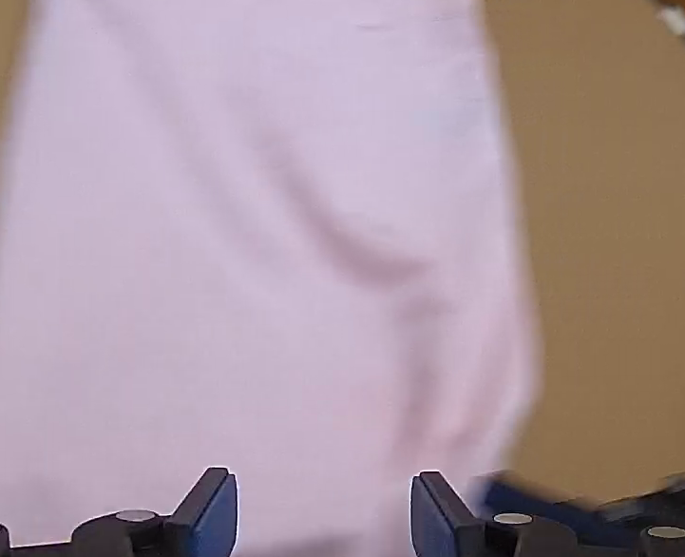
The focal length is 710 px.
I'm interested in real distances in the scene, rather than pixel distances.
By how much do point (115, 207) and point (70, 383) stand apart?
0.06 m

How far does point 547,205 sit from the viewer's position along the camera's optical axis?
34.2cm

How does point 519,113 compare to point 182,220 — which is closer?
point 182,220

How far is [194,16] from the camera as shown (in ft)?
0.94

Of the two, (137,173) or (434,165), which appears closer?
(137,173)

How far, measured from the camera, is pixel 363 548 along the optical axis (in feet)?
0.74

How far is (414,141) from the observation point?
0.31 m

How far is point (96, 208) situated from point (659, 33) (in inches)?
17.86

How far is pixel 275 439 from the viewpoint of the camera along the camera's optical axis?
0.23m

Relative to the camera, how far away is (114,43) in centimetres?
26.1

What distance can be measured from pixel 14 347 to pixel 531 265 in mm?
222

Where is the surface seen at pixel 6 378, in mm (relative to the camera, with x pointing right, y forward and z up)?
(-101, 197, -29)

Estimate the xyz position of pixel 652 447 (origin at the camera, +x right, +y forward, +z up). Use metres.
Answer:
(0.150, 0.314, -0.079)

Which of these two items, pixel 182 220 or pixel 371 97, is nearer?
pixel 182 220

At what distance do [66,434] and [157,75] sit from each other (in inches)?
5.62

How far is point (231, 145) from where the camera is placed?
0.27 m

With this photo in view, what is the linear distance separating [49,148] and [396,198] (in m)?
0.14

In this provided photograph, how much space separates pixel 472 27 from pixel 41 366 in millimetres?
287

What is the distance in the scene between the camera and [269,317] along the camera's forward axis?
0.24 metres

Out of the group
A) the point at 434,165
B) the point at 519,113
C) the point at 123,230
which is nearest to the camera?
the point at 123,230

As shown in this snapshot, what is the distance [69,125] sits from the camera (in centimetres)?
23.9

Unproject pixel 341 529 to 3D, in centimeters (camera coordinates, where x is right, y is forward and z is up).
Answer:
(0.0, 22.5, -8.3)

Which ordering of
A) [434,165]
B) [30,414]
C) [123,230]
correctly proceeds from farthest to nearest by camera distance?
[434,165], [123,230], [30,414]
